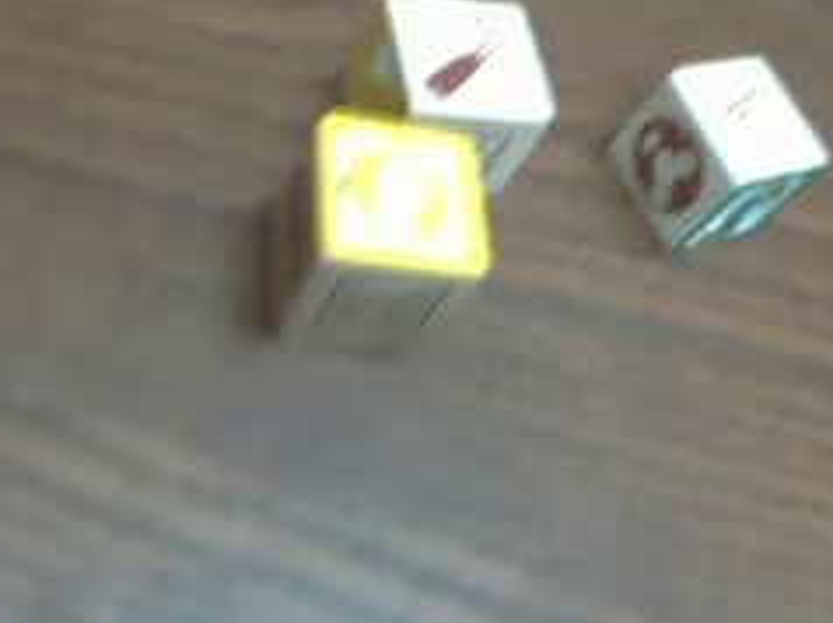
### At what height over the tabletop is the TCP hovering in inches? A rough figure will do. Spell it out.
four inches

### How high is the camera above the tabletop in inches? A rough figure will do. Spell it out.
seven inches

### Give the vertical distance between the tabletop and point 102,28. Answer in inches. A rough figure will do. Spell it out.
zero inches

